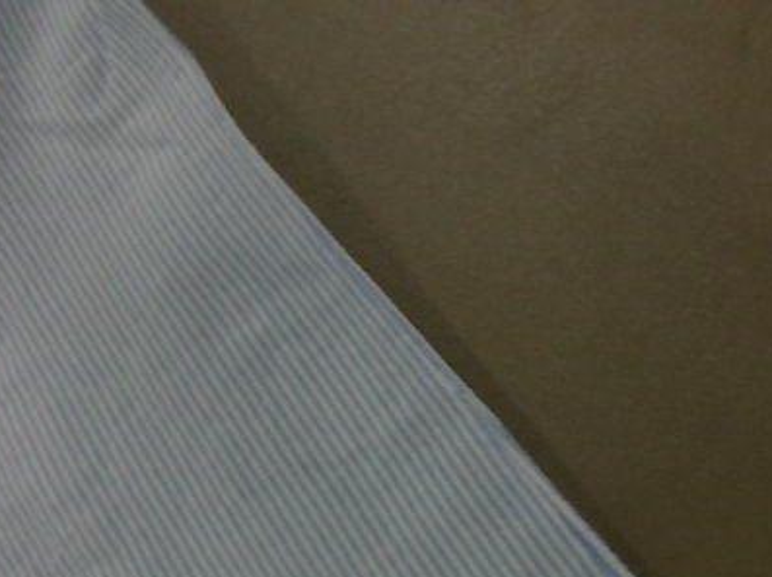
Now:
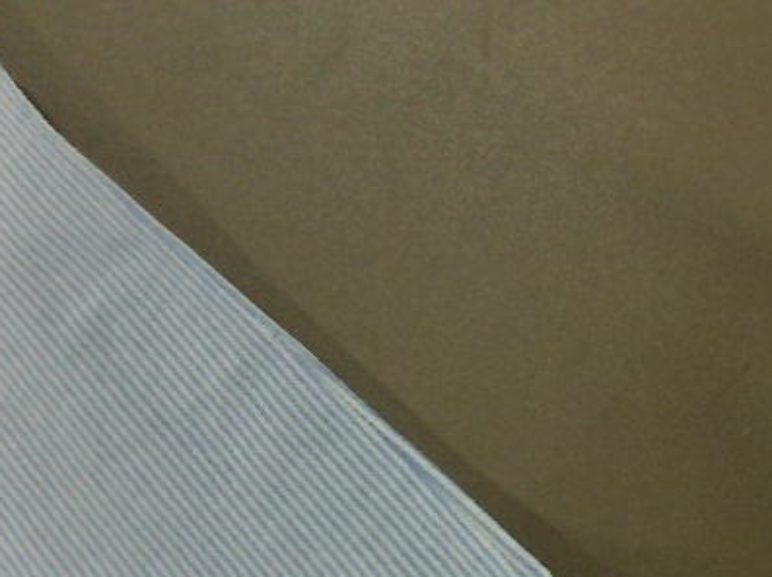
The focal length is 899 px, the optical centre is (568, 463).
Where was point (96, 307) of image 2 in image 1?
[260, 332]
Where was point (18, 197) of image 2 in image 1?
[193, 203]
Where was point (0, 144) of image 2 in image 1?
[182, 146]
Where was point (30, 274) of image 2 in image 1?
[193, 286]
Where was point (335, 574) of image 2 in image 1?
out of view
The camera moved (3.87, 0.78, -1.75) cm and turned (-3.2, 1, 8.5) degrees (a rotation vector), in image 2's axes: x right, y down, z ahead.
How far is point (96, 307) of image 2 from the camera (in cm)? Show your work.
Match in image 1: (260, 332)
Lens distortion: small
Without the rotation = (260, 332) rotated by (3.2, -1, -8.5) degrees = (220, 329)
Shift in x = 220 - 96 = 124 px
Pixels from centre = 220 - 568 = -348 px
Depth = (focal length * move right - pixels from centre * move ahead) / shift = (899 * 3.87 - (-348) * (-1.75)) / 124 = (3479.13 - 609) / 124 = 2870.13 / 124 = 23.1 cm
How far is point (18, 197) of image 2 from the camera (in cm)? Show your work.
Match in image 1: (193, 203)
Lens distortion: small
Without the rotation = (193, 203) rotated by (3.2, -1, -8.5) degrees = (129, 207)
Shift in x = 129 - 18 = 111 px
Pixels from centre = 129 - 568 = -439 px
Depth = (focal length * move right - pixels from centre * move ahead) / shift = (899 * 3.87 - (-439) * (-1.75)) / 111 = (3479.13 - 768.25) / 111 = 2710.88 / 111 = 24.4 cm
